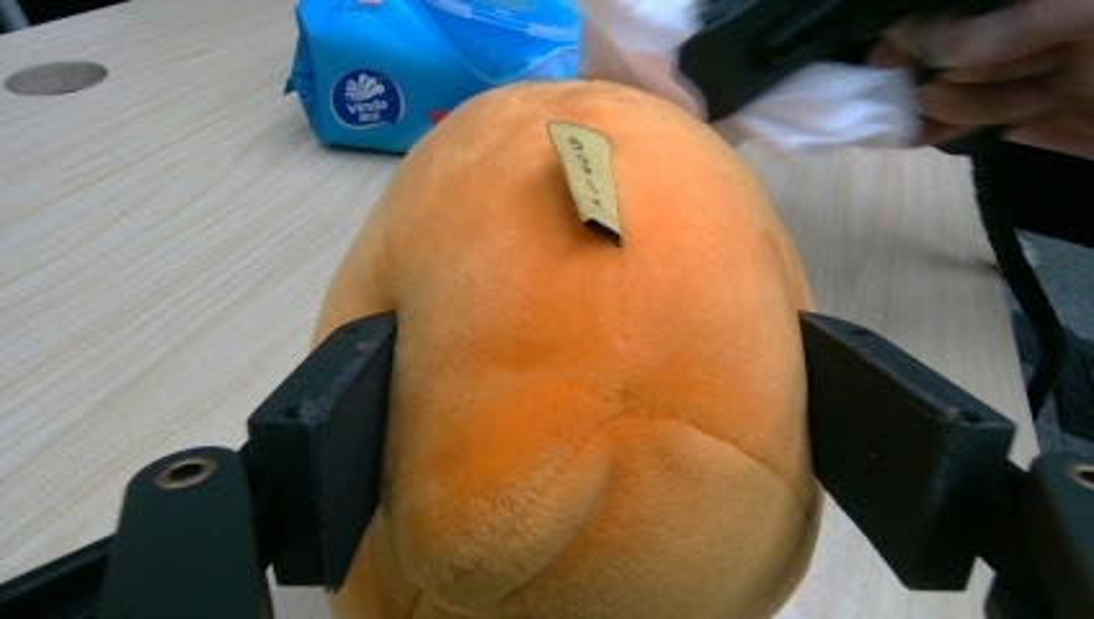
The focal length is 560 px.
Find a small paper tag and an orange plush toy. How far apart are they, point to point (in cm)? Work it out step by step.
Small paper tag: at (586, 176), depth ≈ 7.6 cm
Orange plush toy: at (581, 359), depth ≈ 7.0 cm
Offset in the image plane ≈ 2.4 cm
Depth offset = 7.6 - 7.0 = 0.6 cm
Total distance = √(offset in the image plane² + depth offset²) = √(2.4² + 0.6²) = 2.5 cm
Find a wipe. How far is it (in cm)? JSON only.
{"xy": [826, 109], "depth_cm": 12.8}
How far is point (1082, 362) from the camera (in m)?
1.157
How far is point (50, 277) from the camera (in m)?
0.215
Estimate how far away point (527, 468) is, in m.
0.062
